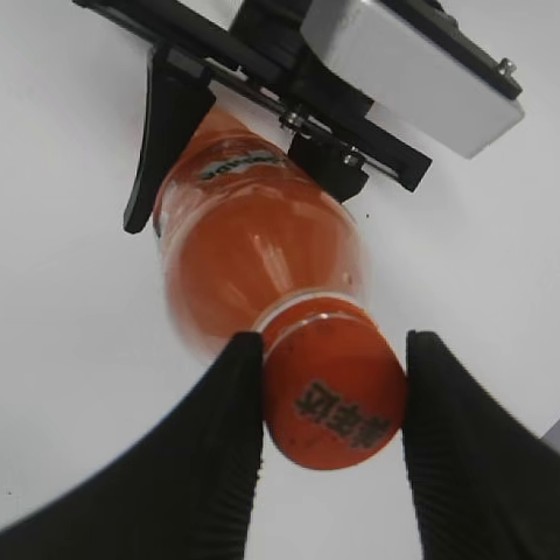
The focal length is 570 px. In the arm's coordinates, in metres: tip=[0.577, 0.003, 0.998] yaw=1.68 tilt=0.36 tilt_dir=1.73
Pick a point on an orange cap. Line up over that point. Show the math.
Orange cap: pixel (334, 403)
Spot straight below the gripper: (336, 378)
Error right in the image ≈ -0.006 m
Error up in the image ≈ 0.005 m (as if seen from straight overhead; perspective puts the point's pixel below the landing spot)
Image right, in the arm's axes = (cos(yaw), sin(yaw)) = (cos(1.68), sin(1.68)) = (-0.109, 0.994)
Image up, in the arm's axes = (-sin(yaw), cos(yaw)) = (-0.994, -0.109)
Move = error right · image right + error up · image up = -0.006 · (-0.109, 0.994) + 0.005 · (-0.994, -0.109) = (-0.004, -0.007) m
Target = tip + move = (0.577, 0.003) + (-0.004, -0.007) = (0.573, -0.004) m
Length of the move = √((-0.004)² + (-0.007)²) = 0.008 m
Lined up before moving (within 0.02 m)? 0.008 < 0.02, so yes
